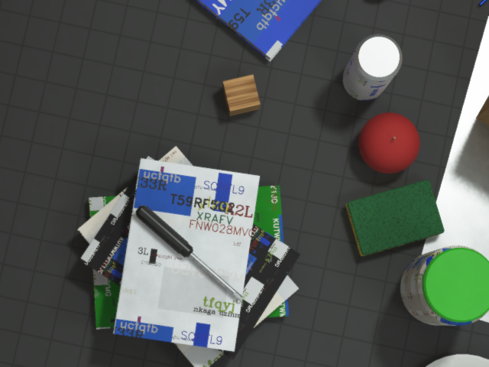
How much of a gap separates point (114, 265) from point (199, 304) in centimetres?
11.1

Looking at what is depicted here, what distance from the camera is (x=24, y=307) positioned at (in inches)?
59.59

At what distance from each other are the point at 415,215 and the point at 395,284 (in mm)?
86

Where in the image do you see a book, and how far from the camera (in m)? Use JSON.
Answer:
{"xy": [175, 280], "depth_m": 1.441}

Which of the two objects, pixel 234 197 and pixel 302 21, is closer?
pixel 234 197

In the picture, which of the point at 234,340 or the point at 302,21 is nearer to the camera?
the point at 234,340

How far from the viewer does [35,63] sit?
60.83 inches

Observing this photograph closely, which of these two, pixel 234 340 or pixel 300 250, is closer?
pixel 234 340

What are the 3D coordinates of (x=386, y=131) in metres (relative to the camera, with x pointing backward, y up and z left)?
(-1.484, 0.060, -0.164)

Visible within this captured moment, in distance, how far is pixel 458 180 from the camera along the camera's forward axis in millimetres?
1545

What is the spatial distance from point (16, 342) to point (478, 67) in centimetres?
64.2

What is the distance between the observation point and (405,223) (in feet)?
4.964

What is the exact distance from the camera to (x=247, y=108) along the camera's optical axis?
152.2 centimetres

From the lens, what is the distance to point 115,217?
1.479 metres

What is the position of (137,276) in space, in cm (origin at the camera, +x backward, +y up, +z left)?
(-144.0, -10.4, 11.9)

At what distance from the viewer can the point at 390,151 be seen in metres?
1.482

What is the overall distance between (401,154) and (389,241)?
0.342 feet

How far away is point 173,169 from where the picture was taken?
1.454m

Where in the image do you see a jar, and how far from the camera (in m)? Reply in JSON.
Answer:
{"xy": [447, 286], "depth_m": 1.378}
